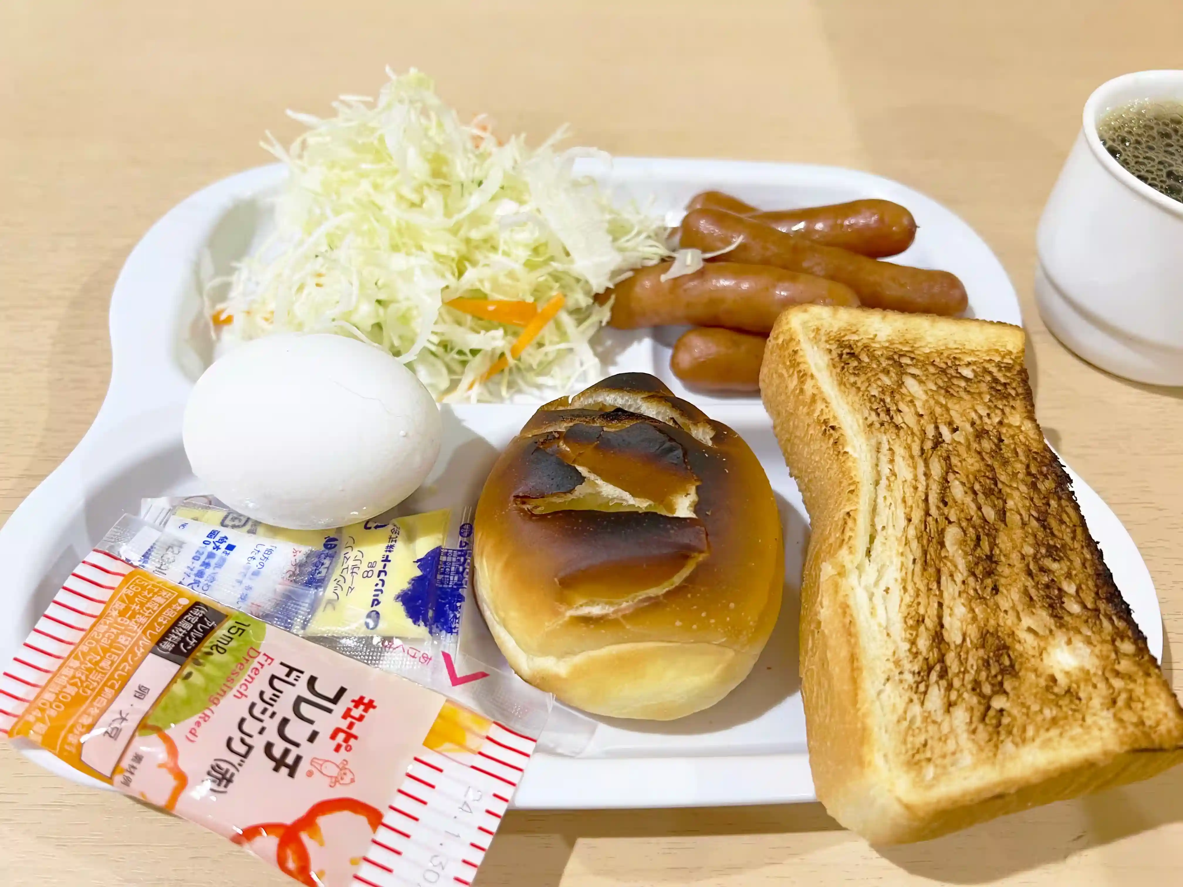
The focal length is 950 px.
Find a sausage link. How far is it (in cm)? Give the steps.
Position in the image: (826, 264)
Edges: (682, 224), (966, 304)
Size in the image = sqrt((966 - 682)^2 + (304 - 224)^2) = 295 px
Actual size: about 8.5 cm
Distance = focal length * actual size / size in the image = 950 * 8.5 / 295 = 27.4 cm
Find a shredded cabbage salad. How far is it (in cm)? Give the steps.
Position in the image: (438, 247)
Edges: (278, 219), (669, 254)
Size in the image = sqrt((669 - 278)^2 + (254 - 219)^2) = 393 px
Actual size: about 11.3 cm
Distance = focal length * actual size / size in the image = 950 * 11.3 / 393 = 27.3 cm
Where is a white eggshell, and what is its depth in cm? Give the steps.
Position in the image: (311, 431)
Edges: (186, 426), (439, 435)
Size in the image = sqrt((439 - 186)^2 + (435 - 426)^2) = 253 px
Actual size: about 5.5 cm
Distance = focal length * actual size / size in the image = 950 * 5.5 / 253 = 20.7 cm
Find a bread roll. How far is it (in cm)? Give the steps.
Position in the image: (630, 553)
Edges: (592, 386), (667, 719)
Size in the image = sqrt((667 - 592)^2 + (719 - 386)^2) = 341 px
Actual size: about 7.1 cm
Distance = focal length * actual size / size in the image = 950 * 7.1 / 341 = 19.8 cm
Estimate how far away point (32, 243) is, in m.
0.305
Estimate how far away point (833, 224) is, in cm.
28.5
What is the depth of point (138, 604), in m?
0.194
